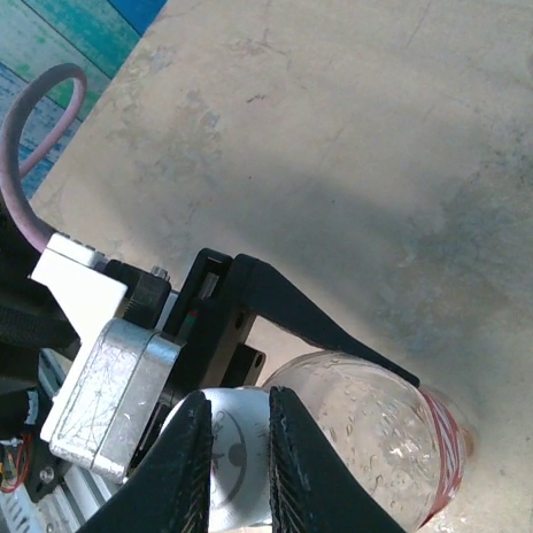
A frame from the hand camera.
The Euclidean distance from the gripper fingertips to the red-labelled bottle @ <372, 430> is 8.1cm.
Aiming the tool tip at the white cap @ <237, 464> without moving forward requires 0.1cm left and 1.0cm down.
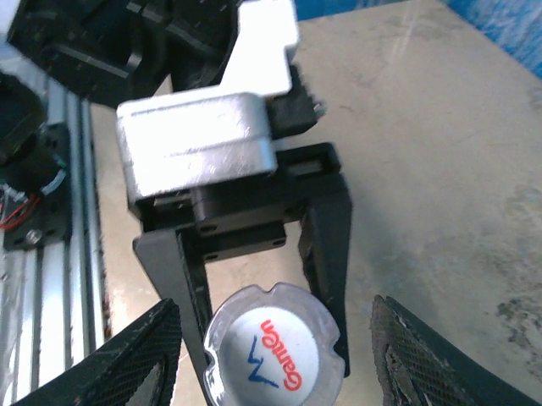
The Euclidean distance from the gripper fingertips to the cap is 2.4cm.
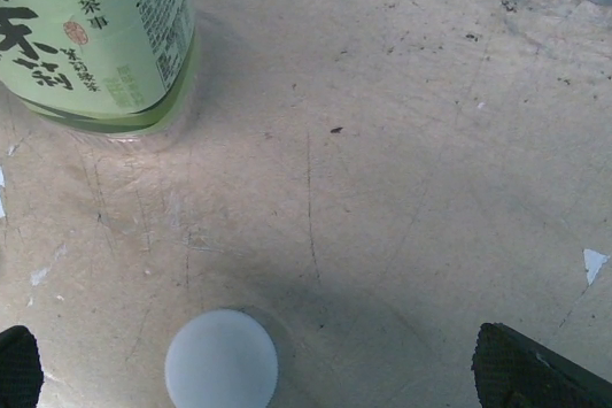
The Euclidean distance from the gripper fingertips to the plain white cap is 6.8cm.
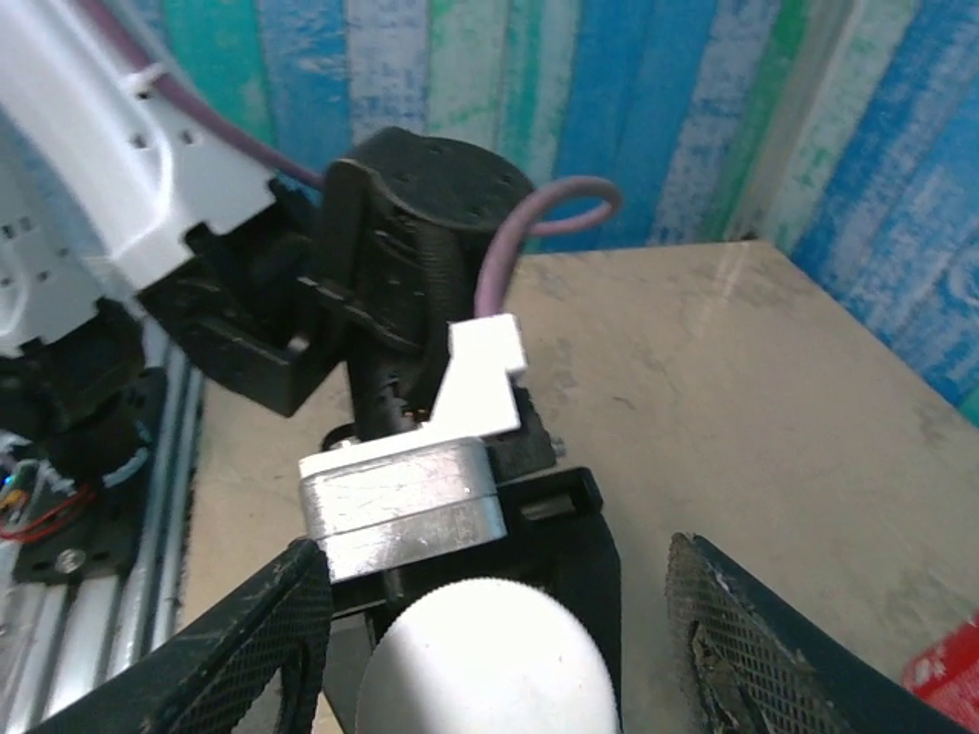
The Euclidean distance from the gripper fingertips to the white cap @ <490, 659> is 1.3cm.
